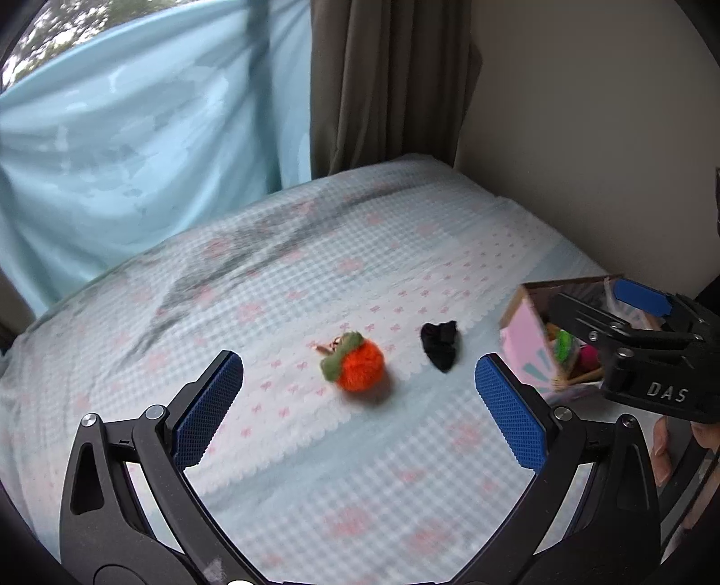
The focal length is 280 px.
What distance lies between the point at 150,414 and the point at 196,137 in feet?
2.727

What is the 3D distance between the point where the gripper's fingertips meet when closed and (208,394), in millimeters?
73

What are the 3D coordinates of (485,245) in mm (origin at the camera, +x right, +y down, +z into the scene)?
(280, -70, 582)

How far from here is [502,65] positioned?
0.630 metres

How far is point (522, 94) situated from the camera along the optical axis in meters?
0.636

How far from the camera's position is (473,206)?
695 millimetres

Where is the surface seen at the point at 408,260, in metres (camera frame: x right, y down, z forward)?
(0.093, -0.032, 0.540)

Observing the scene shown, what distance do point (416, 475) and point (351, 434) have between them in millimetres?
102

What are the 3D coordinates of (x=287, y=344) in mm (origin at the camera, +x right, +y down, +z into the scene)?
(-112, 102, 406)

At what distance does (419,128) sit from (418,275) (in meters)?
0.680

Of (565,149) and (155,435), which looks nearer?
(155,435)

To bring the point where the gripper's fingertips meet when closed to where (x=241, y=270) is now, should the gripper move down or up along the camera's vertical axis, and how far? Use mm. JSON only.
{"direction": "up", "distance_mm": 48}

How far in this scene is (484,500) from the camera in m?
0.242

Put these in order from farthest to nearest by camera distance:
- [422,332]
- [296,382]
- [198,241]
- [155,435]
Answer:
[198,241], [422,332], [296,382], [155,435]

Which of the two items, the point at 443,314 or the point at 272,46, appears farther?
the point at 272,46

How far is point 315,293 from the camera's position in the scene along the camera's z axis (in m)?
0.479

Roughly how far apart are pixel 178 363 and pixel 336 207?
45.4 centimetres

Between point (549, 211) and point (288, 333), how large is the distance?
87.2 cm

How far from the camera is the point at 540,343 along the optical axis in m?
0.314

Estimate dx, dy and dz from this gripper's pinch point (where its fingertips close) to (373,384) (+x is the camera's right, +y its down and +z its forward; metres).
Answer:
(0.017, 0.105, 0.213)

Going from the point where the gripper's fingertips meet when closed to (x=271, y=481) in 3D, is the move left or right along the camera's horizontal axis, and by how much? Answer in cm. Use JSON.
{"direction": "left", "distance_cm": 11.1}

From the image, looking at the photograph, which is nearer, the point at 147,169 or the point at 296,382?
the point at 296,382

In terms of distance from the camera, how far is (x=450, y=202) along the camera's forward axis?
2.291ft

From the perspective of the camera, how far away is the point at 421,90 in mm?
795

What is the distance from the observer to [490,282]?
1.666ft

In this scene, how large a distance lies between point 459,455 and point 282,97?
0.968m

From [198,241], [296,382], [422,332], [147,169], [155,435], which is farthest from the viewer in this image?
[147,169]
